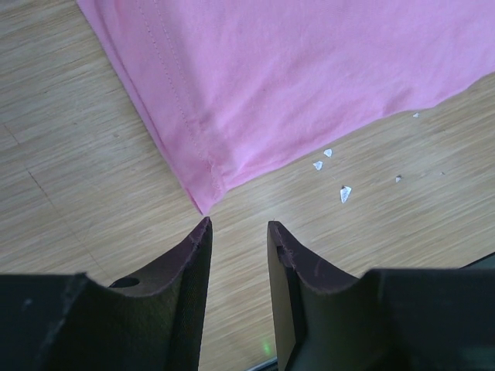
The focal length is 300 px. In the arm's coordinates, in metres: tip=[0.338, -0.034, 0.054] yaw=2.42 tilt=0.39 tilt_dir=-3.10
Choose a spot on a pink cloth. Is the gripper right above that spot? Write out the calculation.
Pink cloth: at (240, 85)
Spot straight below the gripper: (222, 180)
Error right in the image ≈ 0.011 m
Error up in the image ≈ 0.055 m
Image right, in the arm's axes = (cos(yaw), sin(yaw)) = (cos(2.42), sin(2.42)) = (-0.751, 0.661)
Image up, in the arm's axes = (-sin(yaw), cos(yaw)) = (-0.661, -0.751)
Move = error right · image right + error up · image up = 0.011 · (-0.751, 0.661) + 0.055 · (-0.661, -0.751) = (-0.045, -0.034) m
New position = tip + move = (0.338, -0.034) + (-0.045, -0.034) = (0.293, -0.068) m
Distance to move = √((-0.045)² + (-0.034)²) = 0.056 m
Lined up (within 0.02 m)? 0.056 ≥ 0.02, so no
